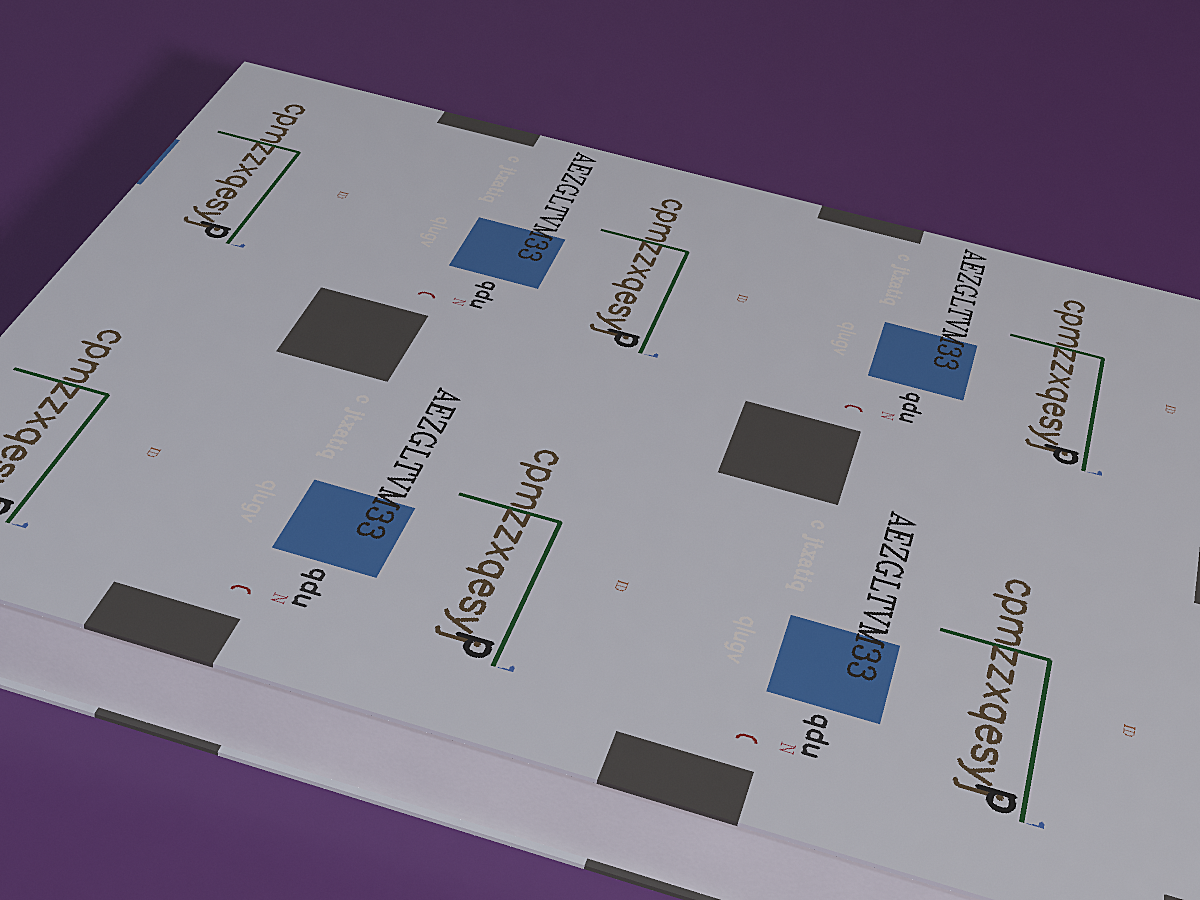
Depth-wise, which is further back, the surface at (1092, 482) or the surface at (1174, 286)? surface at (1174, 286)
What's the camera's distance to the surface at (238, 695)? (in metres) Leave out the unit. 0.322
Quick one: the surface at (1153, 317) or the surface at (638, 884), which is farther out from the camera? surface at (1153, 317)
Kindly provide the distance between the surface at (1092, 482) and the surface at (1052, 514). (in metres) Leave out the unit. 0.013
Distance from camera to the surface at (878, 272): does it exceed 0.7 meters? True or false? False
